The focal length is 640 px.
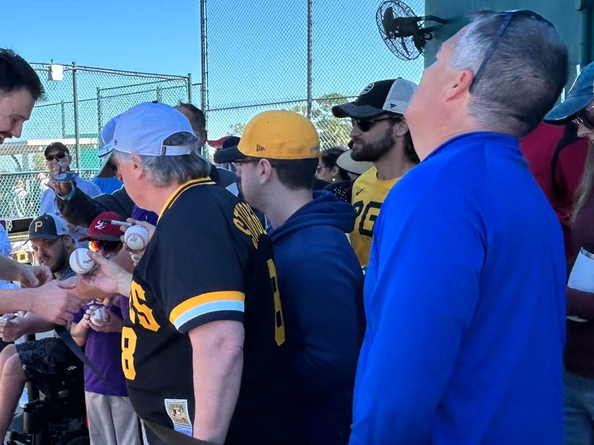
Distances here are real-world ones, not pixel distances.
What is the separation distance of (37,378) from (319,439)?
2542mm

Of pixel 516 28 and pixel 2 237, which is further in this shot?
pixel 2 237

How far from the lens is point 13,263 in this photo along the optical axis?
3.17 metres

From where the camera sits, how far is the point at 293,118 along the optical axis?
248 centimetres

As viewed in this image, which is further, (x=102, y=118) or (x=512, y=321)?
(x=102, y=118)

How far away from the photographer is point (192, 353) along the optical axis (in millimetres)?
1771

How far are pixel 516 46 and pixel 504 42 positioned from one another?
2cm

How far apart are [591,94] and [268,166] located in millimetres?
1165

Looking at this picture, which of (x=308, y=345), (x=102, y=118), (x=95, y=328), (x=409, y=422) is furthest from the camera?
(x=102, y=118)

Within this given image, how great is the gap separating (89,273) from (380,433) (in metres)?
1.38

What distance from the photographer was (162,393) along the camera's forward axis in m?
1.84

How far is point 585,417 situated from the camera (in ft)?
8.00

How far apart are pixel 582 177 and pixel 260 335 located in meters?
1.45

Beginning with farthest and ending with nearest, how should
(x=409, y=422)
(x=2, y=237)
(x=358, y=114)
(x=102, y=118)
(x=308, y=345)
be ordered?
(x=102, y=118) > (x=2, y=237) > (x=358, y=114) > (x=308, y=345) > (x=409, y=422)

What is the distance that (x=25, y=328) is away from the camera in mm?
3502

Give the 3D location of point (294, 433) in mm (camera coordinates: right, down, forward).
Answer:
(-9, 648, 1961)

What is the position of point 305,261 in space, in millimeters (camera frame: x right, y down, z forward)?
(28, 129, 2107)

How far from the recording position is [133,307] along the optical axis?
73.5 inches

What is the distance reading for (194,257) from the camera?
1694 mm

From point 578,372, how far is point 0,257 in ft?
8.73

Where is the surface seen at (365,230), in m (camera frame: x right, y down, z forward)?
(0.36, 0.04, 3.42)

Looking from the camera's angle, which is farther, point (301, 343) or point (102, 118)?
point (102, 118)

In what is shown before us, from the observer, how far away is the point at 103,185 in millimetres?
6168
